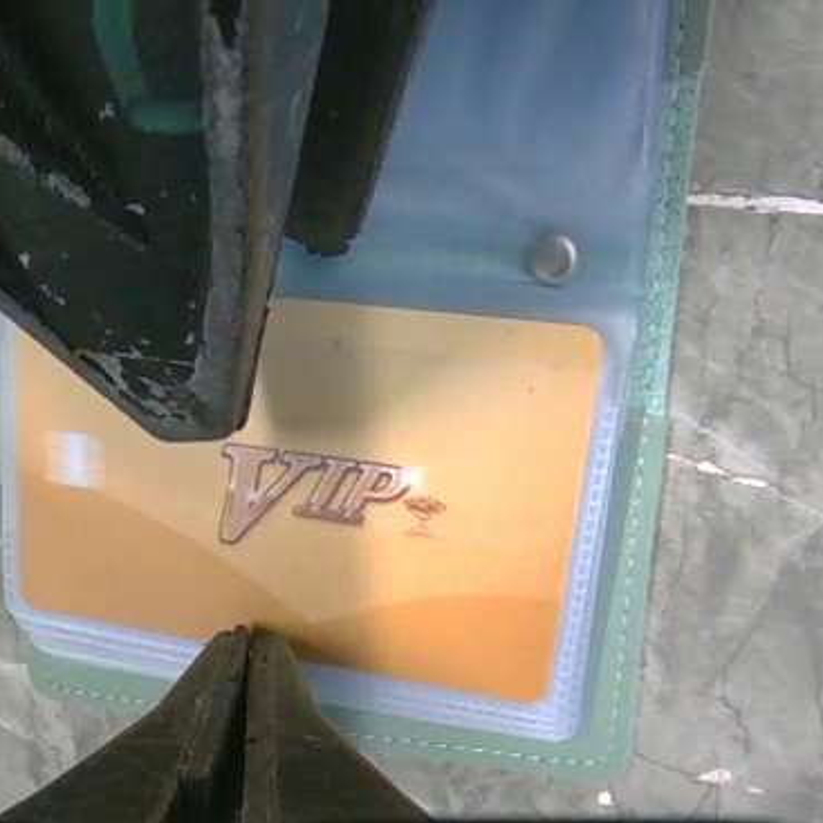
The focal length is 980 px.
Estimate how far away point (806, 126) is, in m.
0.122
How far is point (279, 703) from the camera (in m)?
0.110
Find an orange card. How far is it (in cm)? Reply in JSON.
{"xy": [362, 528], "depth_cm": 14.1}
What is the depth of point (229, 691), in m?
0.114
